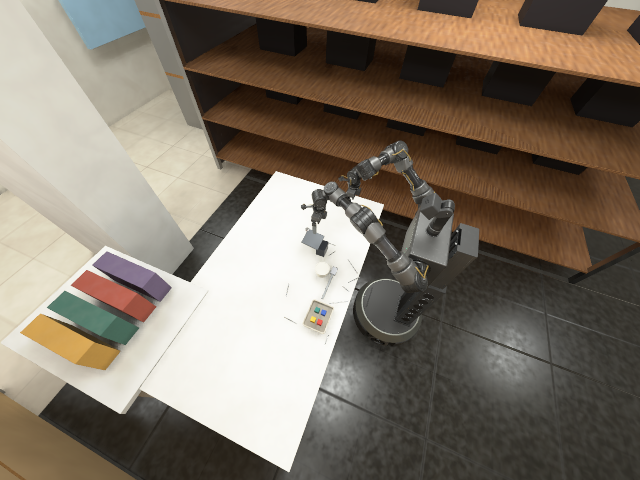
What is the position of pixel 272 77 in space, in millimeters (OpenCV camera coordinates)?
(-426, -1457, 2261)

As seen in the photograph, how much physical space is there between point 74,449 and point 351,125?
336.4 centimetres

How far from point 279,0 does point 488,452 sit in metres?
3.668

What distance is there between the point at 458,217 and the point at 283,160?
6.935 ft

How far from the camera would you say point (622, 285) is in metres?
2.535

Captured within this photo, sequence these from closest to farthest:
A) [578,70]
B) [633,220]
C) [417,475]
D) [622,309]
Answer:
[578,70] < [417,475] < [633,220] < [622,309]

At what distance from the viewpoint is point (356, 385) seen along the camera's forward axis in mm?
1963

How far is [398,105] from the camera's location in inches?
80.83

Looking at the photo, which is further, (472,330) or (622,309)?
(622,309)

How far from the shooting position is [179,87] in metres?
3.354

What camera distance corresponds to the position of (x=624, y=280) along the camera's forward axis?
2.569 m

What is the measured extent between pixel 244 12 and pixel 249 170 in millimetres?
1725

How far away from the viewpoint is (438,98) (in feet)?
7.022

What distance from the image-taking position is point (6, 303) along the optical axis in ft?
7.309

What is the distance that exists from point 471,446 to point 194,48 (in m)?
4.019

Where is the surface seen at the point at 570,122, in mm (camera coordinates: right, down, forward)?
(1977, -927, 1990)

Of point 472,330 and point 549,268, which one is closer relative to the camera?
point 472,330

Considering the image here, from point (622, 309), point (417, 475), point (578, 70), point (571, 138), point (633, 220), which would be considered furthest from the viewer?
point (622, 309)

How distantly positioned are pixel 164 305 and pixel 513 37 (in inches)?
109.43

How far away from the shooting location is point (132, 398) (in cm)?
122.0

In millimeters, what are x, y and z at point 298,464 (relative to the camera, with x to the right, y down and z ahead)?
(-144, 1505, 1690)

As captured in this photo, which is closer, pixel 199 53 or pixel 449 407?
pixel 449 407

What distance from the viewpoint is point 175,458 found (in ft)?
5.536
